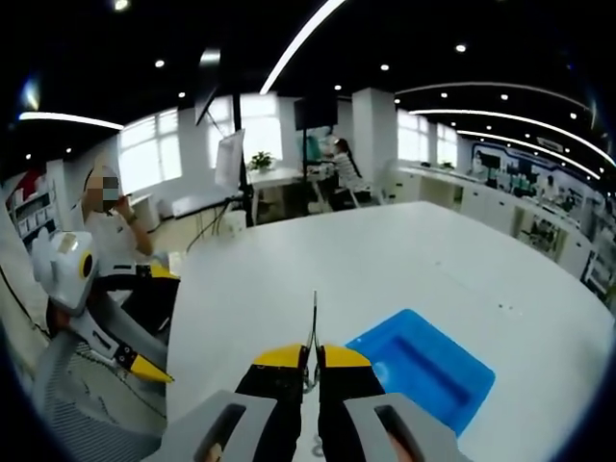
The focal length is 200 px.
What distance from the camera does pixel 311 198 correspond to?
7.608 feet

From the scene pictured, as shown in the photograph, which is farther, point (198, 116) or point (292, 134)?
point (292, 134)

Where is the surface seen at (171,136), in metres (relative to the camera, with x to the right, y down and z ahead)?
(-2.842, -2.272, 3.012)

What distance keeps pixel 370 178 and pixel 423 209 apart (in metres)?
3.30

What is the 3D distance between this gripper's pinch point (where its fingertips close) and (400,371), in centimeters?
17.2

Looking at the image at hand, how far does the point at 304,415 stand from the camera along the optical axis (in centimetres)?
17.1

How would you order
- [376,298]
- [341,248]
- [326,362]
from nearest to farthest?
[326,362]
[376,298]
[341,248]

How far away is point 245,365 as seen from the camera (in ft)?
0.77

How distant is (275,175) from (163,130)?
3111 millimetres

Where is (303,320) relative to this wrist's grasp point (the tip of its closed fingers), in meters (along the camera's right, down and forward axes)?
(-0.014, 0.058, 0.187)

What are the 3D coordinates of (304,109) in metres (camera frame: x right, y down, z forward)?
(-0.051, -1.270, 1.573)

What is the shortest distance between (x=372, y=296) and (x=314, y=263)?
165mm

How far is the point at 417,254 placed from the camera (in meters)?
0.48

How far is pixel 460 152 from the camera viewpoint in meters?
4.61

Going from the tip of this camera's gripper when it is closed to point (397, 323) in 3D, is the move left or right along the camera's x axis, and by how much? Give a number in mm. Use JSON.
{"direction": "right", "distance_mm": 114}

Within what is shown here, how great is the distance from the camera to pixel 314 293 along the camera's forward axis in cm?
36.6

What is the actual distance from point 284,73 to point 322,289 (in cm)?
409.1

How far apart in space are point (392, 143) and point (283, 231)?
13.469ft

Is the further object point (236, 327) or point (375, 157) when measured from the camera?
point (375, 157)

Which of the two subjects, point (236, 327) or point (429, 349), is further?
point (236, 327)

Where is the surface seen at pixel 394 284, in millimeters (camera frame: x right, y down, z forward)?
(170, 76, 383)

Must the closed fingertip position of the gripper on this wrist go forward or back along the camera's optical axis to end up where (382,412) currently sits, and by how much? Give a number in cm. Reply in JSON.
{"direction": "back", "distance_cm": 7.9}

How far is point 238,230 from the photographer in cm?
59.8

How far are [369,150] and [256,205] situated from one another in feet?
9.11

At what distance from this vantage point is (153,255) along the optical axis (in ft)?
2.48

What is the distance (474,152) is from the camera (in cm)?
442.2

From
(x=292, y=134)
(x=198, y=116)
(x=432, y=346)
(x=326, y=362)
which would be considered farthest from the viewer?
(x=292, y=134)
